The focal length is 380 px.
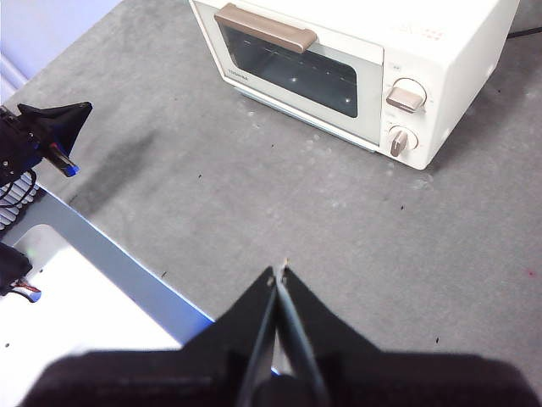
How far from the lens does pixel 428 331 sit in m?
0.424

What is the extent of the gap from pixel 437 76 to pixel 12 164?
484 mm

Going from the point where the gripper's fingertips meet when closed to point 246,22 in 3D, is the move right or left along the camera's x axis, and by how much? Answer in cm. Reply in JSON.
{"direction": "left", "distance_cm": 3.6}

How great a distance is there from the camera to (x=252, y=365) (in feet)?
0.269

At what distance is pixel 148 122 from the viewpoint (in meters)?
0.669

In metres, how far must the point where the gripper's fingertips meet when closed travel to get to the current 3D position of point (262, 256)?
0.376

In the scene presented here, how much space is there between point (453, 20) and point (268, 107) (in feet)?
1.075

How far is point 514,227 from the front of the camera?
461mm

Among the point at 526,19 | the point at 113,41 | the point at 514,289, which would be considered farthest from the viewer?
the point at 113,41

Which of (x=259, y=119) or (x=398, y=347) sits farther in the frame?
(x=259, y=119)

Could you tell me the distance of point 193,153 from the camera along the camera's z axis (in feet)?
2.021

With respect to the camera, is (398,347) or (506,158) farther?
(506,158)

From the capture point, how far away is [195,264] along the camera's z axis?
1.702 feet

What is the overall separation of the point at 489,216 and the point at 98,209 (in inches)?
21.75

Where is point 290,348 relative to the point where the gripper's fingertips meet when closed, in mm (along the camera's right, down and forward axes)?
(3, 12, -34)

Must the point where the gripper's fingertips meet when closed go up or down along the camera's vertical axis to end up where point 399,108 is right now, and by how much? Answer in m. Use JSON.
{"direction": "up", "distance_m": 0.123}

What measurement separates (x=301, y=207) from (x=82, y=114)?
0.325 m

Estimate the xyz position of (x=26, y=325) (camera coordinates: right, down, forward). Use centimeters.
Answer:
(-34.0, 16.6, 51.7)

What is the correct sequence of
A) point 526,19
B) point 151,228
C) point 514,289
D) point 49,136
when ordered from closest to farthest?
point 514,289, point 49,136, point 151,228, point 526,19

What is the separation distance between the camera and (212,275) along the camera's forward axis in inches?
19.97

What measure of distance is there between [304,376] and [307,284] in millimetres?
398

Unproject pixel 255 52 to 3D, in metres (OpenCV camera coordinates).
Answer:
(-0.034, -0.221, 0.567)

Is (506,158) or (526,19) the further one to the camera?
(526,19)

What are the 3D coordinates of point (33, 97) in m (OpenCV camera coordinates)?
(-0.487, -0.209, 0.763)

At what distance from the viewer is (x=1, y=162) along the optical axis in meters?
0.448

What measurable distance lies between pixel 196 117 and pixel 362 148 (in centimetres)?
28.7

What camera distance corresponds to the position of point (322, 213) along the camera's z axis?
52.0 centimetres
